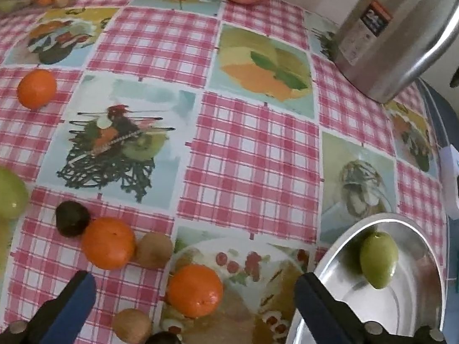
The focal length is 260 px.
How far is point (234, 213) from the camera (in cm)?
19.5
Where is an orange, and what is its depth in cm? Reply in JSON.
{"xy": [195, 301], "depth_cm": 14.9}
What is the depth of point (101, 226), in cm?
15.4
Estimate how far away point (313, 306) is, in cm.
8.7
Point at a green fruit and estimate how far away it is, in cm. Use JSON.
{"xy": [1, 191], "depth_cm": 14.5}
